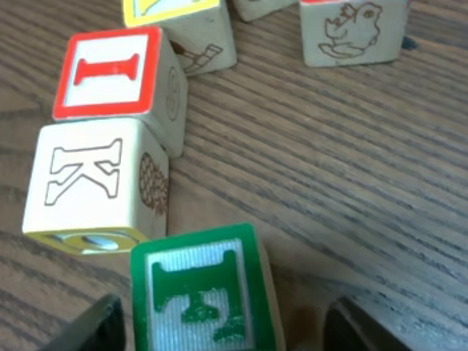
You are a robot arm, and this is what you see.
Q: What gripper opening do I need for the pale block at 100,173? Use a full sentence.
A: Width-wise, the pale block at 100,173 comes in at 3.7 centimetres.
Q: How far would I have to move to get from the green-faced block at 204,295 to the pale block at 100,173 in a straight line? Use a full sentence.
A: As the crow flies, the green-faced block at 204,295 to the pale block at 100,173 is 4.1 centimetres.
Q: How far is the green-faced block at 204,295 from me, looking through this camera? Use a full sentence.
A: The green-faced block at 204,295 lies at roughly 9.2 centimetres from the camera.
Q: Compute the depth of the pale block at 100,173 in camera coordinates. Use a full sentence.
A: The pale block at 100,173 lies at roughly 11.0 centimetres from the camera.
